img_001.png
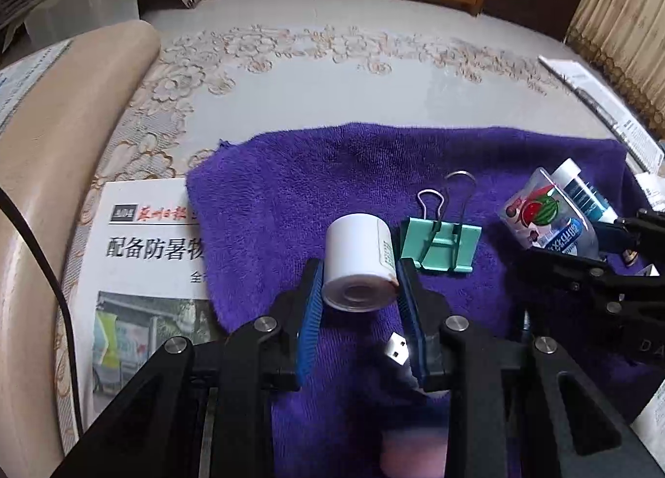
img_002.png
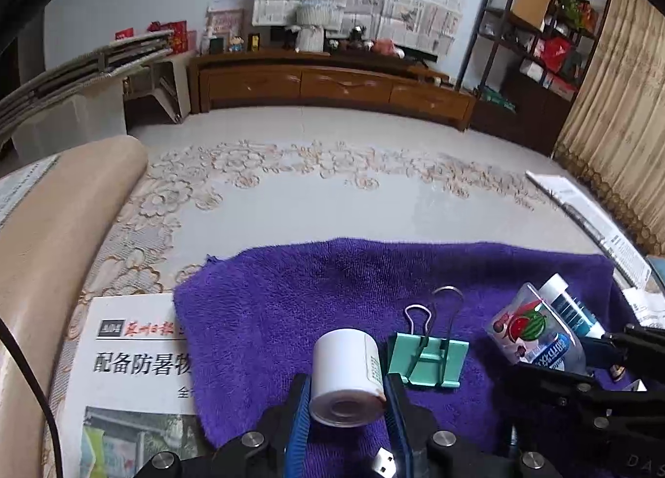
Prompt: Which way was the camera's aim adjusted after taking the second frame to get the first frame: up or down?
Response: down

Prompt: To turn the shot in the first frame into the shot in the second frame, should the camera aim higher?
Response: yes

